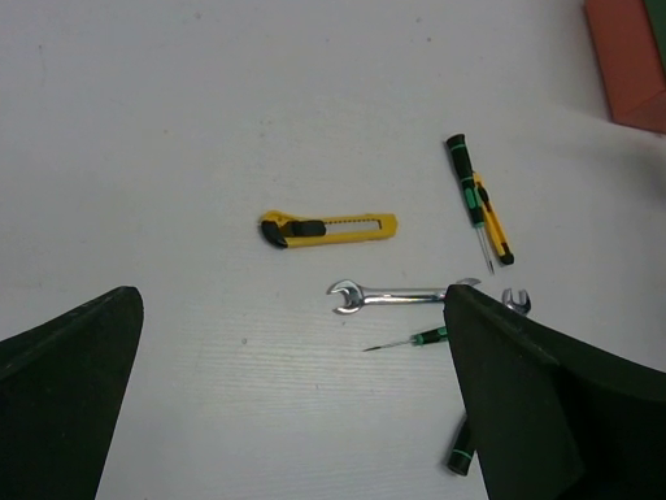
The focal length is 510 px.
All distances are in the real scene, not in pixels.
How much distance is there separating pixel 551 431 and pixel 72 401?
9.4 centimetres

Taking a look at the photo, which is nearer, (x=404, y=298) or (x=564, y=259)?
(x=404, y=298)

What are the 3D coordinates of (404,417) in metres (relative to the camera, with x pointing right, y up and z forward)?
(0.058, -0.136, 0.417)

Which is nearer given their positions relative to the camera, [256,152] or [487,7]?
[256,152]

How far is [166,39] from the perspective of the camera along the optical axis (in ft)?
1.45

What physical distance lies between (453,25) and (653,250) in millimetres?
344

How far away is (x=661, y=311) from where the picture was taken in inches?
22.19

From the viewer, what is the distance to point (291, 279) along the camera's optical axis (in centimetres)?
41.6

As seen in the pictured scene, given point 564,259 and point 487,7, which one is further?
point 487,7

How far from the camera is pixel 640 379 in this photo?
7.8cm

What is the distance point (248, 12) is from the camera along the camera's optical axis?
482 millimetres

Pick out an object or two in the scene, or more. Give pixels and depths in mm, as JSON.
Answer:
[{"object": "yellow utility knife", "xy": [491, 218], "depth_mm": 511}, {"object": "yellow-black utility knife", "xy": [327, 229], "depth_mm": 441}]

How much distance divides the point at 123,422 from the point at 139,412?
0.01 metres

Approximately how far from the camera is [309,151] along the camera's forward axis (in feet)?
1.51

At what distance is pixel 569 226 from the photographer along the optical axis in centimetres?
55.1

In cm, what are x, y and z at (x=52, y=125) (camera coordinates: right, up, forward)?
(-21.8, 9.7, 38.1)

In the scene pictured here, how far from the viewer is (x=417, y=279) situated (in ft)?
1.51

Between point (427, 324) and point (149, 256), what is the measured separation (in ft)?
0.79
